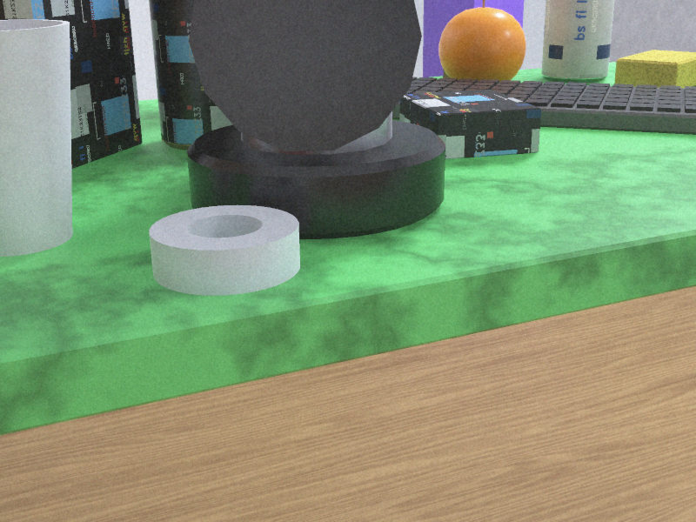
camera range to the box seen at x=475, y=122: 54.7 cm
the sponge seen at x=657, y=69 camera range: 74.3 cm
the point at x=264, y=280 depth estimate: 34.3 cm
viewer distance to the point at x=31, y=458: 177.4 cm
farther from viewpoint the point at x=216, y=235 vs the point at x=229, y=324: The point at x=216, y=235
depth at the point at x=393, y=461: 174.4 cm
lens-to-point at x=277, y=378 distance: 209.0 cm
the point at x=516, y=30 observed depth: 78.5 cm
